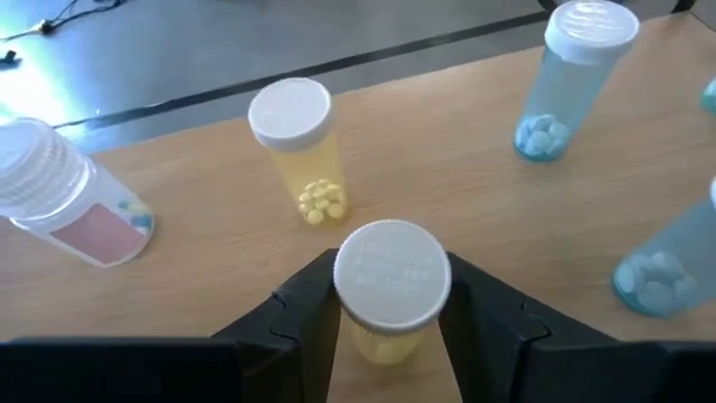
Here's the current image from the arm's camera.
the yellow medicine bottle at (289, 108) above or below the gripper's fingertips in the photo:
above
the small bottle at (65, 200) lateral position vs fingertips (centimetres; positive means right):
-11.6
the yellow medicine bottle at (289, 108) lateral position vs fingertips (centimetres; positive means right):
-3.2
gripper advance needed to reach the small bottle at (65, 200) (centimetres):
2.4
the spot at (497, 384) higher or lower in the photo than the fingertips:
lower
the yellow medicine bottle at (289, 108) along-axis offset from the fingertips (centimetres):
2.0
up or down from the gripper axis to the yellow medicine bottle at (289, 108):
up
